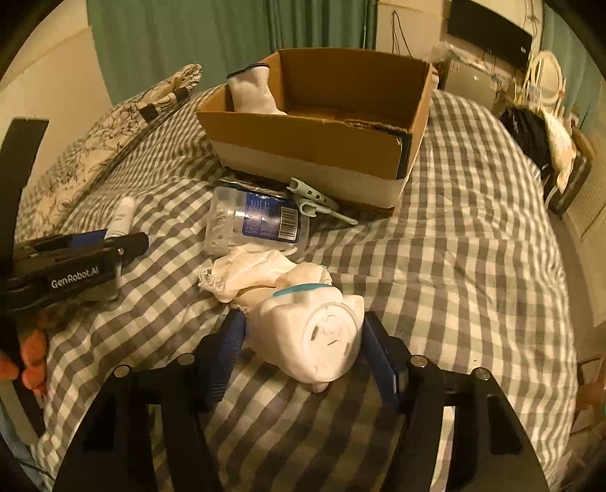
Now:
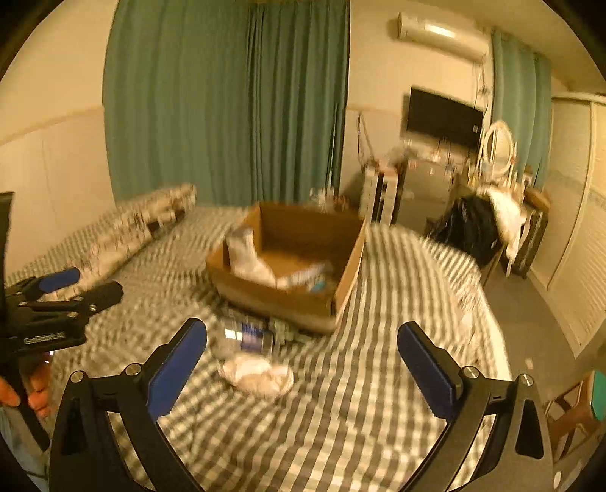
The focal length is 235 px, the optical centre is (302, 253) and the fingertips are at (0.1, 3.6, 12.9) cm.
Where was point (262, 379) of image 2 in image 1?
[277, 289]
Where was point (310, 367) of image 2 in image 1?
[360, 267]
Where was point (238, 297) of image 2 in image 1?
[244, 158]
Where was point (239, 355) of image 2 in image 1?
[240, 247]
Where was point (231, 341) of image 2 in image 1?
[228, 223]
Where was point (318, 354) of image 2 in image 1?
[374, 243]
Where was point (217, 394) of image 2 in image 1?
[199, 321]
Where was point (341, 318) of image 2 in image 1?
[403, 194]
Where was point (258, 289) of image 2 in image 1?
[275, 127]
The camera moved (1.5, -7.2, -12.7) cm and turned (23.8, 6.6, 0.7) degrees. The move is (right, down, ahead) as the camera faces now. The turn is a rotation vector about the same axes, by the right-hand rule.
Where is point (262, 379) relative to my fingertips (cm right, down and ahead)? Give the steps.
Same point in image 1: (277, 289)
Lens distortion: too large to triangulate
Depth ≈ 25.8 cm
Right of the camera ≈ -5.0 cm
Down from the camera ≈ 15.6 cm
From the fingertips = (right, down, depth) − fingertips = (-5.0, 15.6, 25.8) − (0.1, 3.6, 12.9) = (-5.1, 12.0, 12.9) cm
Is that point where the fingertips would close? no
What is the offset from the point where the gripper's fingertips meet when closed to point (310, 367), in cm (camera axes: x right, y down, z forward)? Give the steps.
Same point in image 1: (360, 267)
Lens distortion: small
With the camera's turn undone = (360, 267) rotated by (-23.8, -6.6, -0.7) degrees = (338, 372)
Disparity in x = 338 − 310 = 28 px
Pixels from centre = 338 − 302 = 36 px
Depth = (focal length × move right − pixels from centre × move ahead) / disparity = (235 × 1.5 − 36 × (-12.7)) / 28 = (352.5 − (-457.2)) / 28 = 809.7 / 28 = 28.9 cm
Right of the camera ≈ 1.0 cm
Down from the camera ≈ 15.3 cm
From the fingertips = (right, down, depth) − fingertips = (1.0, 15.3, 28.9) − (0.1, 3.6, 12.9) = (0.9, 11.7, 16.0) cm
Is that point where the fingertips would close? no
